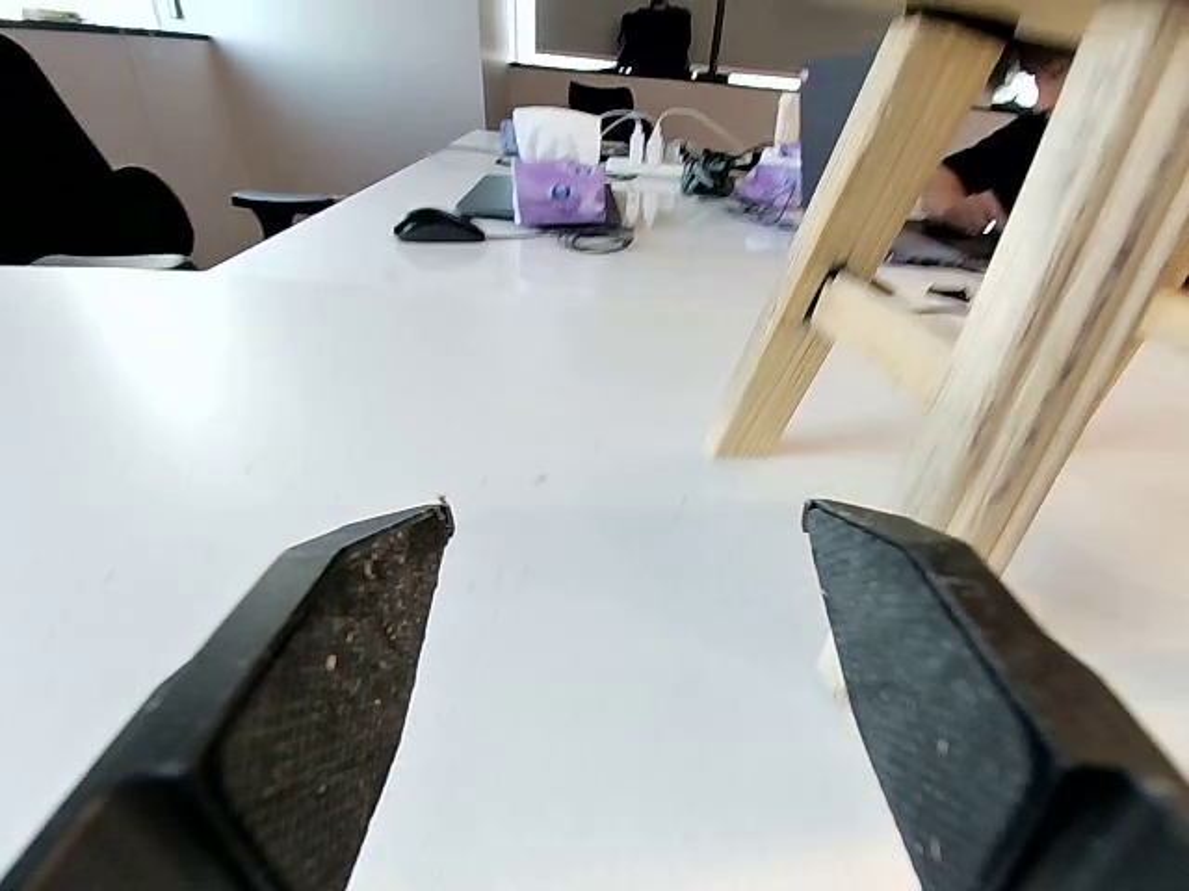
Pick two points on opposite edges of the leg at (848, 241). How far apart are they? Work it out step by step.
Real size: about 4.1 cm
Opposite edges: (805, 220), (881, 258)
Apparent size = sqrt((881 - 805)^2 + (258 - 220)^2) = 85 px
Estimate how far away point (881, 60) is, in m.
0.24
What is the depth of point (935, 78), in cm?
23.1
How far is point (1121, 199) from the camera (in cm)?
13.6
